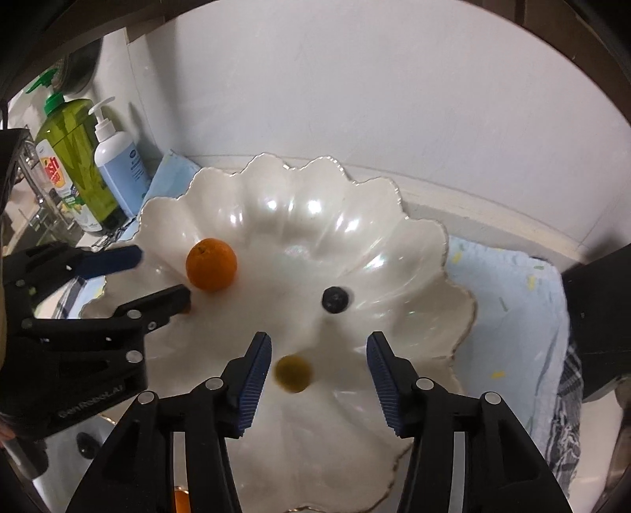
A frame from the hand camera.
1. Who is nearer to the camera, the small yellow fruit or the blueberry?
The small yellow fruit.
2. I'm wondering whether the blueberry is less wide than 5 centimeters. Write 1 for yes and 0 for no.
1
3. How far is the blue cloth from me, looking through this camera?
17.9 centimeters.
